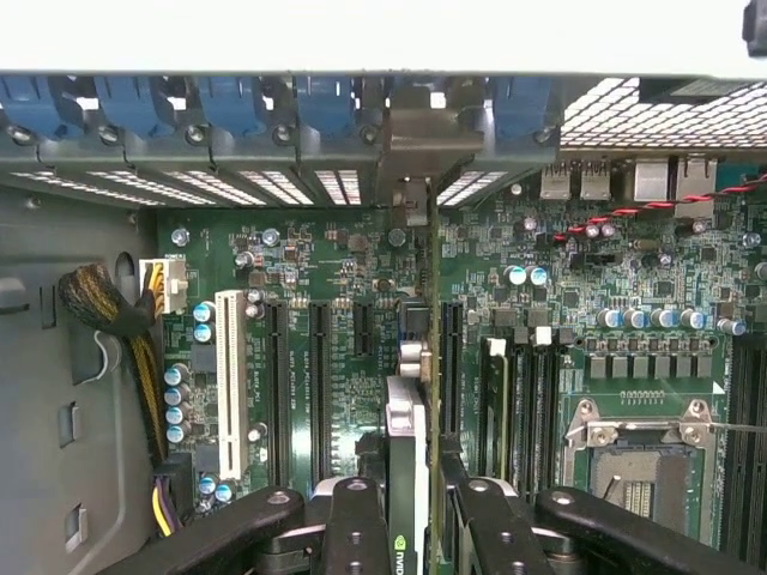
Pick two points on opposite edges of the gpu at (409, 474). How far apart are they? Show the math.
Real size ≈ 1.1 cm
Opposite edges: (389, 475), (428, 474)
Size in the image = √((428 - 389)² + (475 - 474)²) = 39 px
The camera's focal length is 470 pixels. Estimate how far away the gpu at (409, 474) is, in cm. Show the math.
Distance = focal length · real size / size in the image = 470 · 1.1 / 39 = 13.3 cm
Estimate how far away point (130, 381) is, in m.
0.206
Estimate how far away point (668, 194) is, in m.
0.197
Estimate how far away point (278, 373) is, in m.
0.224
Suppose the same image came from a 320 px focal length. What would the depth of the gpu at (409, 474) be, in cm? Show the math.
Distance = focal length · real size / size in the image = 320 · 1.1 / 39 = 9.0 cm
